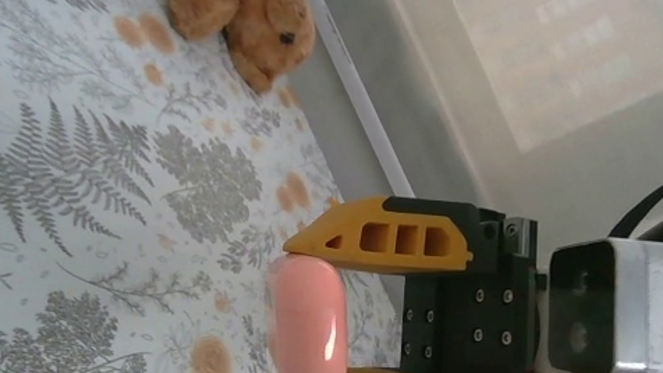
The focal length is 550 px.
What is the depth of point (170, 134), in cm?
45.5
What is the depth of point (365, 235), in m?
0.202
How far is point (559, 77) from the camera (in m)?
0.753
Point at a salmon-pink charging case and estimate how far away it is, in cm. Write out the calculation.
Location: (304, 287)
Edge pixels: (269, 328), (346, 328)
Span in the image = 346 - 269 = 77 px
Actual span ≈ 2.3 cm
Depth = focal length × actual span / span in the image = 550 × 2.3 / 77 = 16.4 cm
